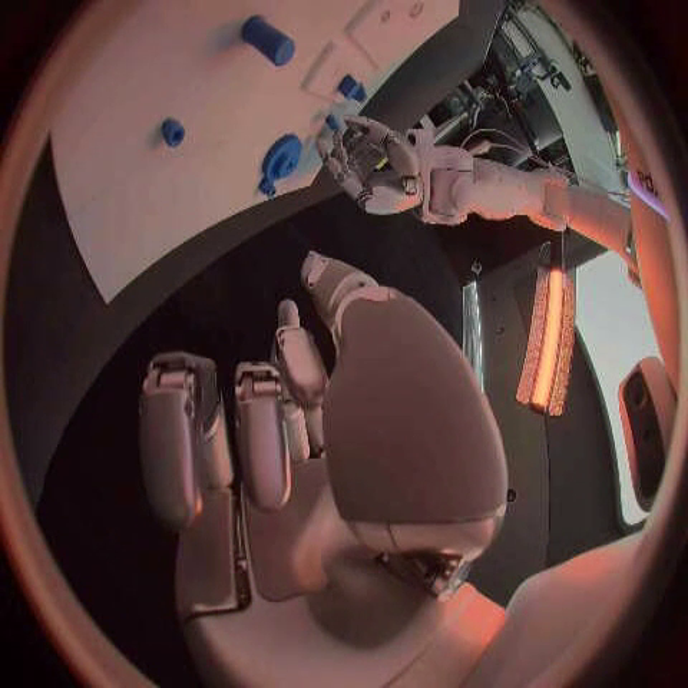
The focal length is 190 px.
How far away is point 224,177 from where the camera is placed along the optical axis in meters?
0.159

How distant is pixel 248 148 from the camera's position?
0.154 metres

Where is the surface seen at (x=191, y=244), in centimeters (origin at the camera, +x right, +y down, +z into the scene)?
(-21.7, -11.4, 21.6)

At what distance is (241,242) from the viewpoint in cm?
33.2

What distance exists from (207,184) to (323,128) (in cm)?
18.0

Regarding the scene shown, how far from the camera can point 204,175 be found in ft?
0.438

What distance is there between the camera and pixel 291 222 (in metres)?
0.438

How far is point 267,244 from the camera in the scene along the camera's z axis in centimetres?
38.2

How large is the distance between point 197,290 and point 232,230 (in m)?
0.108

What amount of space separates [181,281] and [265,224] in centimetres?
20.7

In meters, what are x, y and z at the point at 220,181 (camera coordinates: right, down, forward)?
(-0.132, -0.142, 0.158)

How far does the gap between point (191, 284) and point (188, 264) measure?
0.036m

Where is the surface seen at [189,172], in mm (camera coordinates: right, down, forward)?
(-135, -123, 115)

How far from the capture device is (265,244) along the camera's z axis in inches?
14.92

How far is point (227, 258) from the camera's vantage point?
31.2 centimetres

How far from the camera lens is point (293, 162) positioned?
212 millimetres
